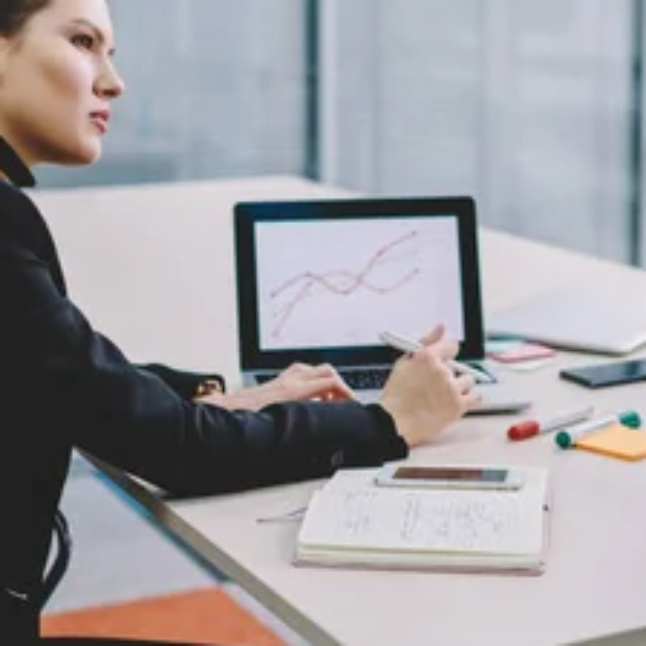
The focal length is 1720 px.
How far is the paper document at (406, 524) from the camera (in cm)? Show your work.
Opposite edges: (303, 513), (548, 522)
Physical size across the line of sight ≈ 23.6 cm
Size in pixels = √((548 - 303)² + (522 - 513)²) = 245 px
Depth = focal length · physical size / size in pixels = 1720 · 23.6 / 245 = 165.7 cm
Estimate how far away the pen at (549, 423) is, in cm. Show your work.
Opposite edges: (506, 434), (592, 409)
Physical size across the line of sight ≈ 10.8 cm
Size in pixels = √((592 - 506)² + (434 - 409)²) = 90 px
Depth = focal length · physical size / size in pixels = 1720 · 10.8 / 90 = 206.4 cm
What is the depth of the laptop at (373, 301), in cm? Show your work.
Opposite edges: (234, 207), (526, 406)
Physical size across the line of sight ≈ 47.3 cm
Size in pixels = √((526 - 234)² + (406 - 207)²) = 353 px
Depth = focal length · physical size / size in pixels = 1720 · 47.3 / 353 = 230.5 cm
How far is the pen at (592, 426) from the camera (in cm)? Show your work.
Opposite edges: (554, 441), (640, 416)
Physical size across the line of sight ≈ 10.6 cm
Size in pixels = √((640 - 554)² + (441 - 416)²) = 90 px
Depth = focal length · physical size / size in pixels = 1720 · 10.6 / 90 = 202.6 cm
